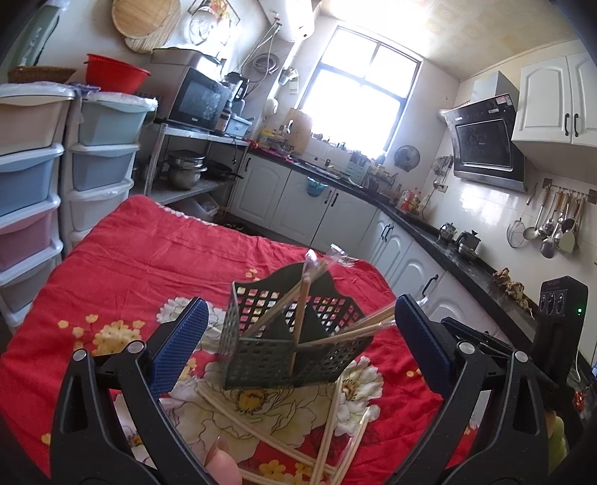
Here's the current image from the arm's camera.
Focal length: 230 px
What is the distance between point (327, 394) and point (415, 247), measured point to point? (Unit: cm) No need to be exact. Looks like 103 cm.
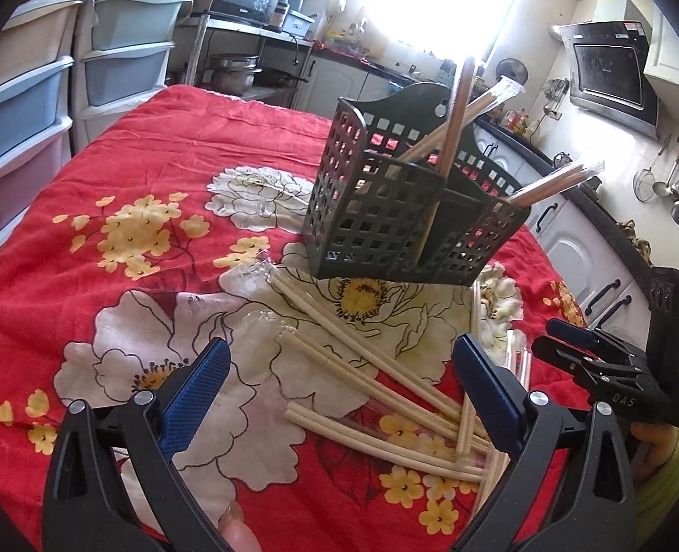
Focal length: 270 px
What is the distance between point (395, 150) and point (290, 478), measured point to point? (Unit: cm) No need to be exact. Looks like 23 cm.
